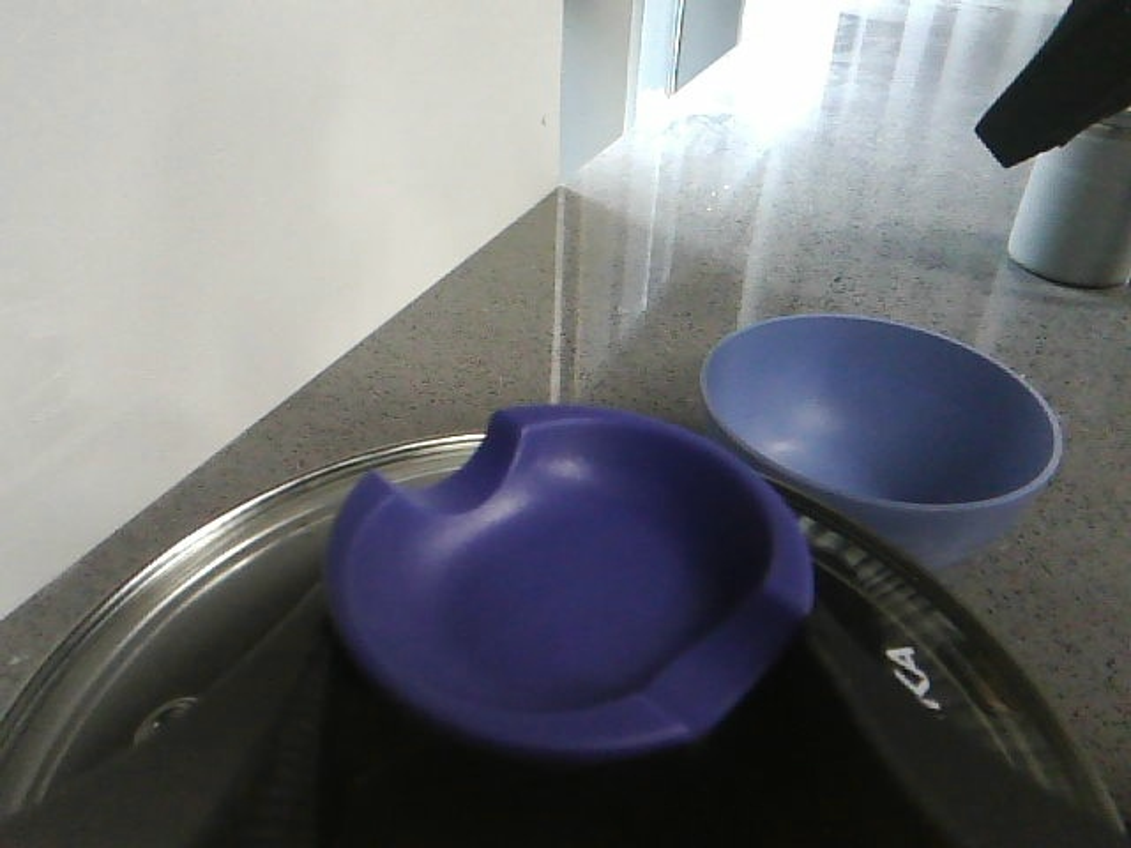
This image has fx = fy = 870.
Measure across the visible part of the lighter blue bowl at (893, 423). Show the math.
True size ~ 15.2 cm
Edges: (734, 334), (1028, 502)
Apparent size = sqrt((1028 - 734)**2 + (502 - 334)**2) = 339 px
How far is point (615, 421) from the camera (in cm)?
14.2
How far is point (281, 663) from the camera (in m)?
0.097
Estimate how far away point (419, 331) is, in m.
0.543
